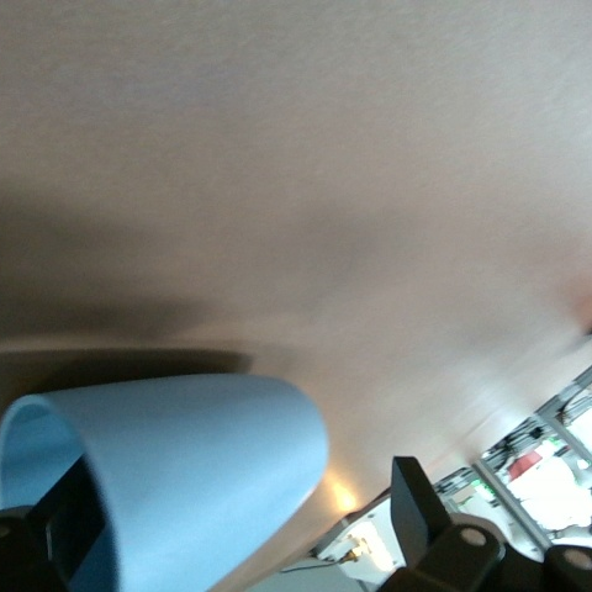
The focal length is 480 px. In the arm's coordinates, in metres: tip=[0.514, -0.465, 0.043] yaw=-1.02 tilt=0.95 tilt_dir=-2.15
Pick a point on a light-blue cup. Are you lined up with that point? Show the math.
Light-blue cup: pixel (205, 461)
Going straight down, the gripper lands at: (251, 481)
Gap right in the image ≈ -0.011 m
Gap up in the image ≈ 0.032 m
Image right, in the arm's axes = (cos(yaw), sin(yaw)) = (cos(-1.02), sin(-1.02)) = (0.523, -0.852)
Image up, in the arm's axes = (-sin(yaw), cos(yaw)) = (0.852, 0.523)
Move = gap right × image right + gap up × image up = -0.011 × (0.523, -0.852) + 0.032 × (0.852, 0.523) = (0.022, 0.026) m
New position = tip + move = (0.514, -0.465) + (0.022, 0.026) = (0.536, -0.439) m
Length of the move = √(0.022² + 0.026²) = 0.034 m
Lined up (within 0.02 m)? 0.034 ≥ 0.02, so no
